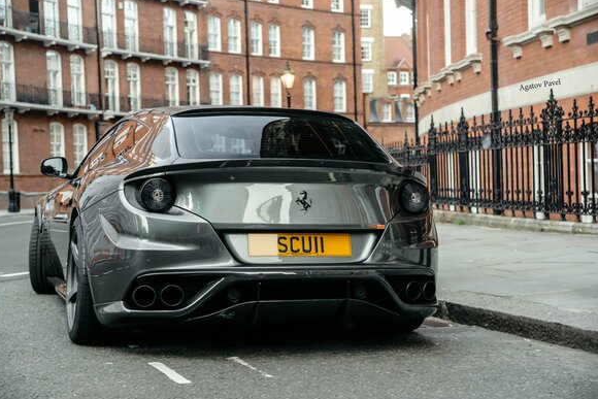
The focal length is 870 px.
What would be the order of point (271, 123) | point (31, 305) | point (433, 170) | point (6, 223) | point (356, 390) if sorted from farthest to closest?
point (6, 223)
point (433, 170)
point (31, 305)
point (271, 123)
point (356, 390)

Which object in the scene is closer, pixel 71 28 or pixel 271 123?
pixel 271 123

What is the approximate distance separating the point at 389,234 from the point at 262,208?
74 centimetres

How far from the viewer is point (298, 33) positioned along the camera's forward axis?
60413mm

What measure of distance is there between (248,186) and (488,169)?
31.6 ft

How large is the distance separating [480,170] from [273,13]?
152 feet

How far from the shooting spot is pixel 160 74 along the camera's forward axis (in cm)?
5387

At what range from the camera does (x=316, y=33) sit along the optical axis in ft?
202

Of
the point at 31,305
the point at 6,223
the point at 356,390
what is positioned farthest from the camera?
the point at 6,223

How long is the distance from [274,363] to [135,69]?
49.5m

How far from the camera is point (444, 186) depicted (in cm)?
1597

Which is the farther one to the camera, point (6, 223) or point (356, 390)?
point (6, 223)

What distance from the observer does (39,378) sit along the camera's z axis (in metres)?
4.35

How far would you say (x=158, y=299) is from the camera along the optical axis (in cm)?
456

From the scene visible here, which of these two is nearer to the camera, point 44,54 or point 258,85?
point 44,54

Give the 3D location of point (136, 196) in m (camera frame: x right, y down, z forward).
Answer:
(-0.86, -0.02, 4.65)

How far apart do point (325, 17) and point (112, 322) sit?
59.3m

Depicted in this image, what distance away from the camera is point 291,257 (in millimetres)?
4601

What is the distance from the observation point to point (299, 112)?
5520mm

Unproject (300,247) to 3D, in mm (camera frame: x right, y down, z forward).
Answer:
(8, 257, 4637)

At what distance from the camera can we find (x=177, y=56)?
5431 cm

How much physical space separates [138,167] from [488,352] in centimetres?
222

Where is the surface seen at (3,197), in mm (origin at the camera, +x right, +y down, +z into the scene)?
(-13566, -95, 40078)
